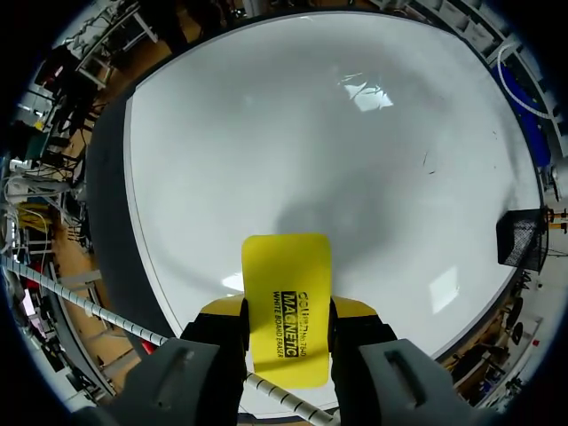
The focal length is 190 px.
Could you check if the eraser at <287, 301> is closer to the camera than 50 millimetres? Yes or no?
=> no
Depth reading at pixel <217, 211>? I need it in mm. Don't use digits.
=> one hundred sixty-nine millimetres
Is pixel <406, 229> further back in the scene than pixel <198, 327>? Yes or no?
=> yes
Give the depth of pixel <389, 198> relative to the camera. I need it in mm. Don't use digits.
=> one hundred sixty millimetres
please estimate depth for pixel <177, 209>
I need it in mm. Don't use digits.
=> one hundred seventy-two millimetres
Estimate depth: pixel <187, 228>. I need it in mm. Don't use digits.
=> one hundred seventy millimetres
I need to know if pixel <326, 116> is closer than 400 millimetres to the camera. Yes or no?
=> yes
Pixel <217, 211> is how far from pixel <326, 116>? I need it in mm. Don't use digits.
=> one hundred forty-two millimetres
